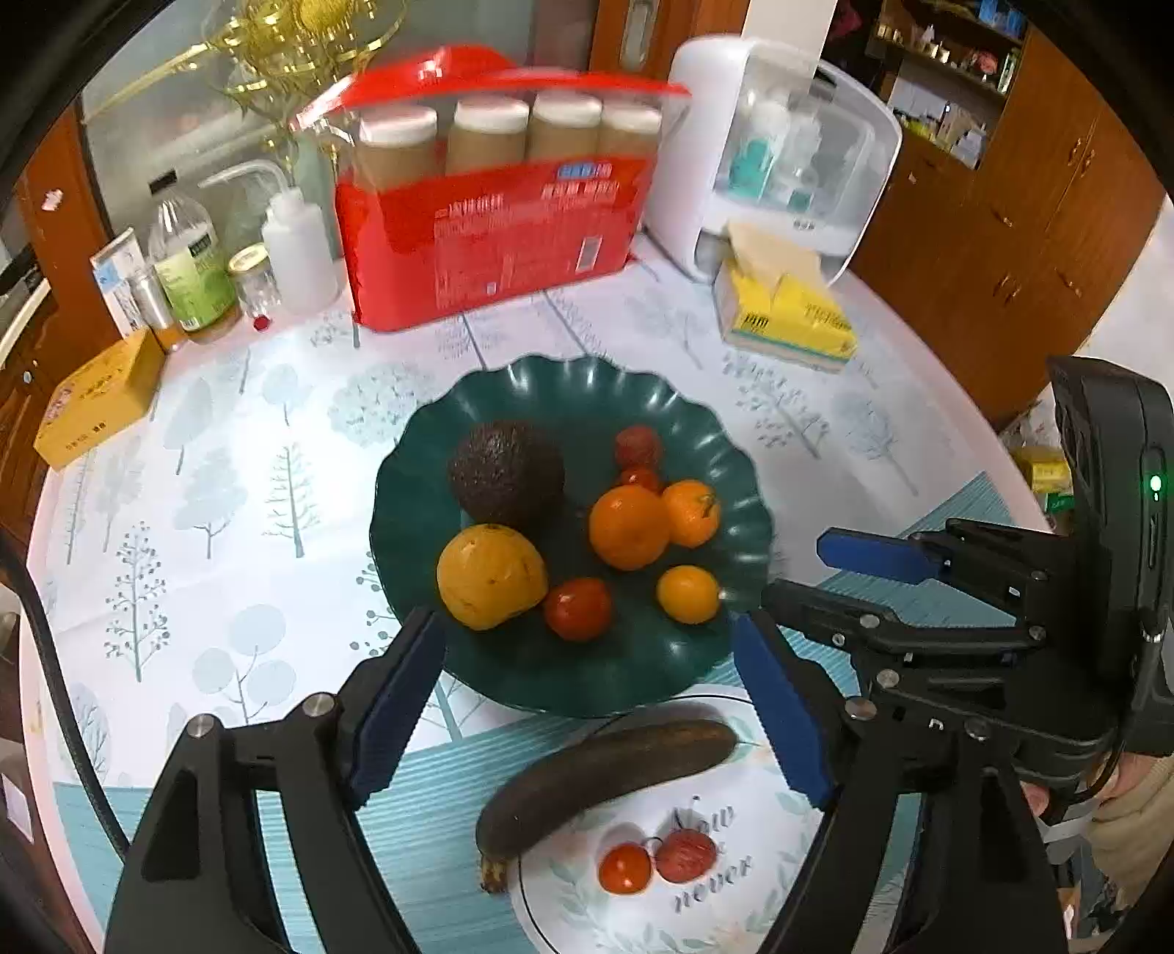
> Set the gripper width for the smooth tomato at (577, 607): how wide is it? Report lengths in centimetres.
3.5
> Of the avocado at (507, 475) and the white appliance at (780, 144), which sits deeper in the scene?
white appliance
> I want to know how far the green plate at (650, 657) is from the camera. Report lengths in centimetres.
23.2
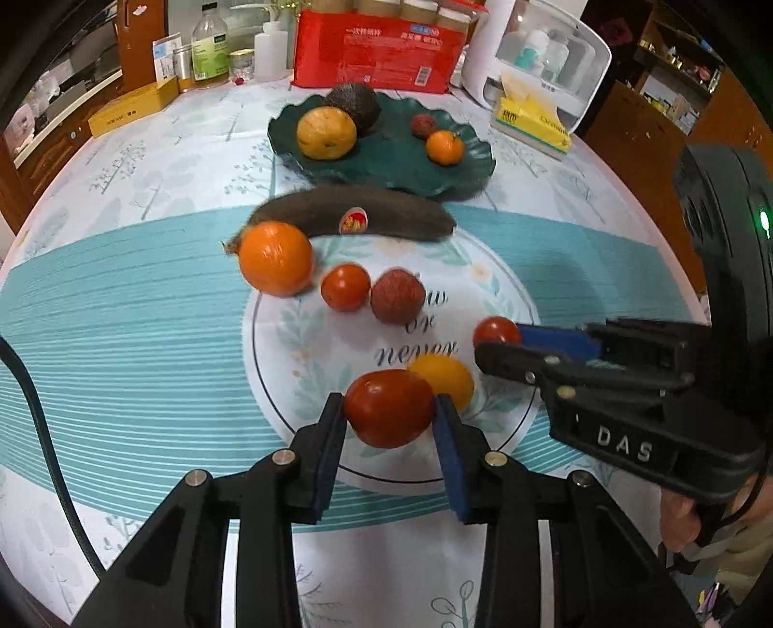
> Set the gripper width for the tomato at (387, 406): how wide is it? Report lengths in centimetres.
3.5
> Of the tomato at (387, 406) and the yellow tissue pack at (522, 114), which sits deeper in the scene?
yellow tissue pack
